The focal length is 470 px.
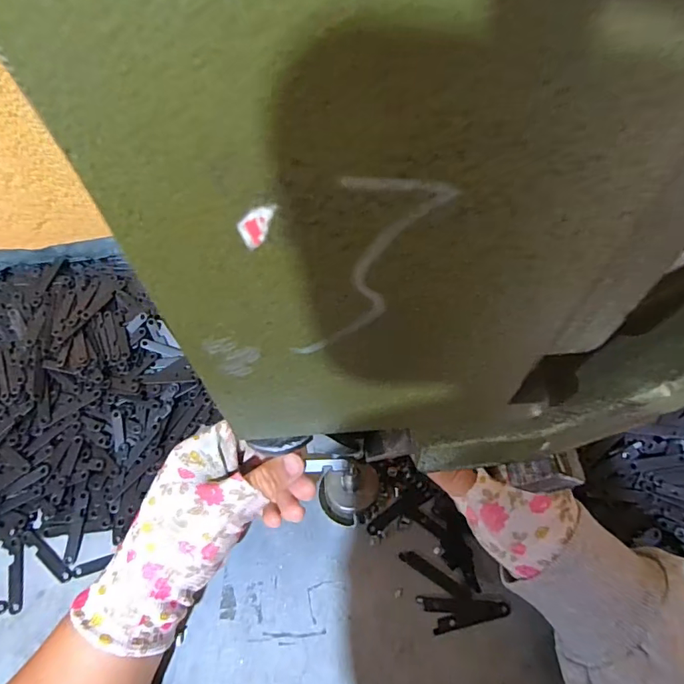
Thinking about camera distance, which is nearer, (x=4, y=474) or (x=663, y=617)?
(x=663, y=617)

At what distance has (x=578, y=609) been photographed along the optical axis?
0.819 ft

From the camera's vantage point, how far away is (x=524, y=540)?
25.2 centimetres

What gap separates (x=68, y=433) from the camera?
14.51 inches

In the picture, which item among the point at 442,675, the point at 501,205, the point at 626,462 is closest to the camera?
the point at 501,205

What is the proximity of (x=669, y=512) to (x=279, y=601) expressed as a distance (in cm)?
28.4

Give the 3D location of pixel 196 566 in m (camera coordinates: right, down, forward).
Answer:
(-0.082, 0.126, 0.257)

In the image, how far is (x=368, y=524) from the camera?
0.34 metres

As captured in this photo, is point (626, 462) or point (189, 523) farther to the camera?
point (626, 462)

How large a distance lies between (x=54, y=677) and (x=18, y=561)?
0.434 ft

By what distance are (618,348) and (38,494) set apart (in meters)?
0.39

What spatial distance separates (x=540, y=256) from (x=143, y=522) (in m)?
0.26

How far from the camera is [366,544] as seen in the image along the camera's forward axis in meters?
0.34

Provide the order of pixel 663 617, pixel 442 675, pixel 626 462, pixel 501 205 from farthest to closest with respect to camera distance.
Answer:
pixel 626 462
pixel 442 675
pixel 663 617
pixel 501 205

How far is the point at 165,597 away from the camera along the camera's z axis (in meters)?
0.26

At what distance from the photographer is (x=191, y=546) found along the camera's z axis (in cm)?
25.6

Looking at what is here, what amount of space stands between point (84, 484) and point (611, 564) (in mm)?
359

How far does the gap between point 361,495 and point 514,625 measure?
0.13 metres

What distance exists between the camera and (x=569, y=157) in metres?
0.06

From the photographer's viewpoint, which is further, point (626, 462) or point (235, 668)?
point (626, 462)

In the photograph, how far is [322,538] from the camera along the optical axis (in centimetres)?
34.0

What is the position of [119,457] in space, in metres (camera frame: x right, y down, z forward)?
(-0.176, 0.092, 0.364)

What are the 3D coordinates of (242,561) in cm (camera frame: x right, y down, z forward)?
(-7.2, 16.0, 33.3)
